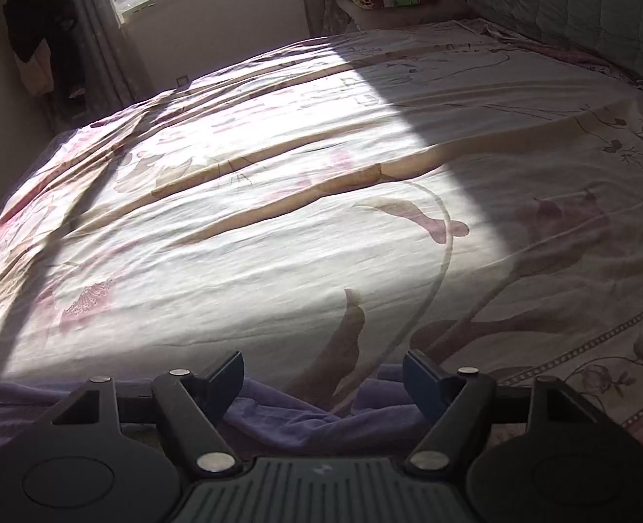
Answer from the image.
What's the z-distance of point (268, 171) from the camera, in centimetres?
49.1cm.

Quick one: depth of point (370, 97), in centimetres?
Somewhere near 65.5cm.

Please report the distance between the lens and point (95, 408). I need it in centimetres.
Somewhere near 6.8cm.

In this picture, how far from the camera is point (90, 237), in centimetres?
Depth: 48.5cm.

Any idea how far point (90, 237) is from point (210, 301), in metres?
0.311m

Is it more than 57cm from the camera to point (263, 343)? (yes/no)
no

